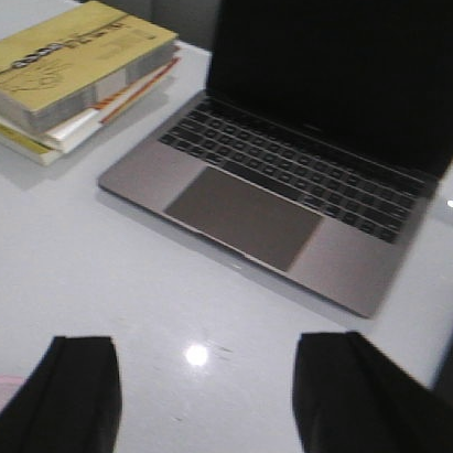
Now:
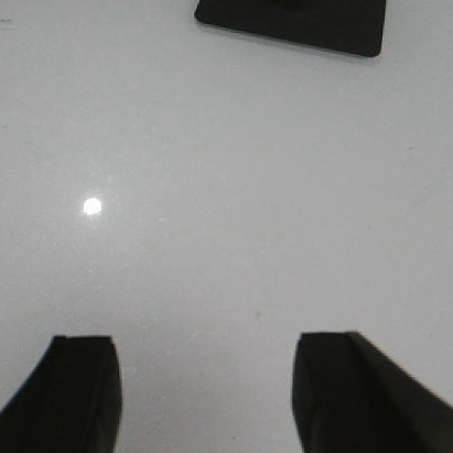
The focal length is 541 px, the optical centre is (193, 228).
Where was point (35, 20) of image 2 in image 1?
[260, 358]
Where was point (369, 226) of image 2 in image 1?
out of view
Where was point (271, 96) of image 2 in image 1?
out of view
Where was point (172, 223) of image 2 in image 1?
out of view
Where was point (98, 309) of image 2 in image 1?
out of view
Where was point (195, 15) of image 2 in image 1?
hidden
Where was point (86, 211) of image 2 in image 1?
out of view
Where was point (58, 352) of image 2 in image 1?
on the gripper
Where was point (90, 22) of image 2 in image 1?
hidden
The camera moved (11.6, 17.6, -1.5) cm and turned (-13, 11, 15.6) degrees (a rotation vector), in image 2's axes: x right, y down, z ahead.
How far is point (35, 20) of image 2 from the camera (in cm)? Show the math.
Same point in image 1: (260, 358)
Lens distortion: small
Without the rotation = (260, 358) rotated by (13, -11, -15.6) degrees = (171, 225)
Shift in y = 225 - 20 = 205 px
Pixels from centre = 225 - 228 = -3 px
Depth = (focal length * move down - pixels from centre * move ahead) / shift = (541 * 17.6 - (-3) * (-1.5)) / 205 = (9521.6 - 4.5) / 205 = 9517.1 / 205 = 46.4 cm
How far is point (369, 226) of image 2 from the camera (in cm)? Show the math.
Same point in image 1: out of view, so can't triangulate
Depth: about 37.9 cm
